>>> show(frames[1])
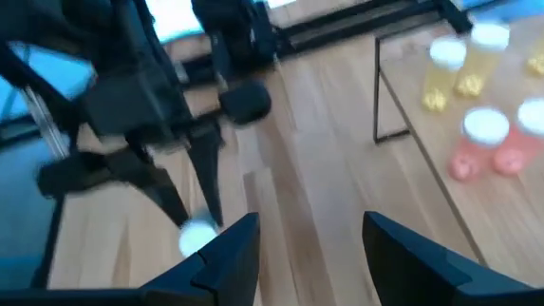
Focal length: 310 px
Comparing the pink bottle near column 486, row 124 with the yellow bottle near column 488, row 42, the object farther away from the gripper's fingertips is the yellow bottle.
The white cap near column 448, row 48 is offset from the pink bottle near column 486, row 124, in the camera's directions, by 0.4 cm left, 6.6 cm up and 3.9 cm forward.
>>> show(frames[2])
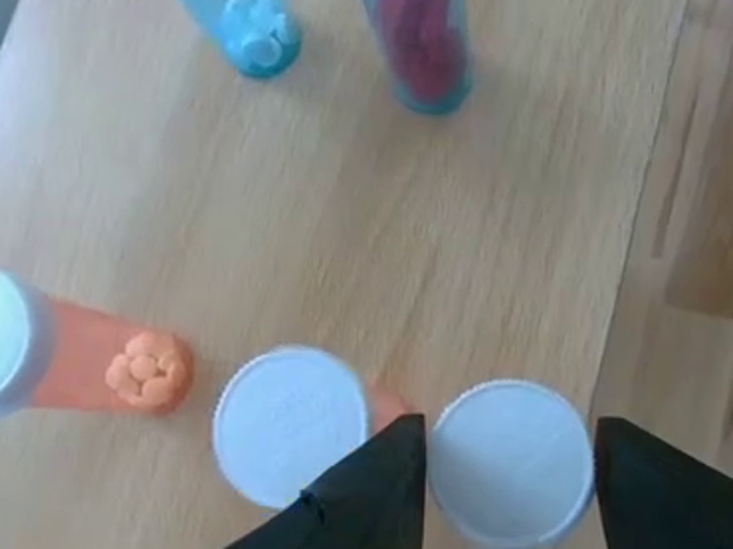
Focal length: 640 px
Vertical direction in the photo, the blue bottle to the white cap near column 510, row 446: down.
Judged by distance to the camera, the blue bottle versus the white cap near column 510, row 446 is farther.
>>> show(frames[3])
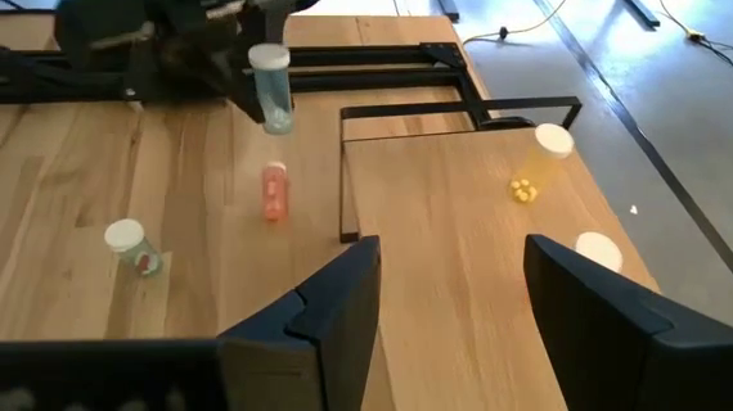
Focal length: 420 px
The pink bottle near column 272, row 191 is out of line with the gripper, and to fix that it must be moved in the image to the right.
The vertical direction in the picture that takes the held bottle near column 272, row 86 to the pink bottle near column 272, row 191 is down.
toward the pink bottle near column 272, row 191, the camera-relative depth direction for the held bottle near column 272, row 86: farther
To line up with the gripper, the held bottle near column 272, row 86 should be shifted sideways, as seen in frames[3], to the right.
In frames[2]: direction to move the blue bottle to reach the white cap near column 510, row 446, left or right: right
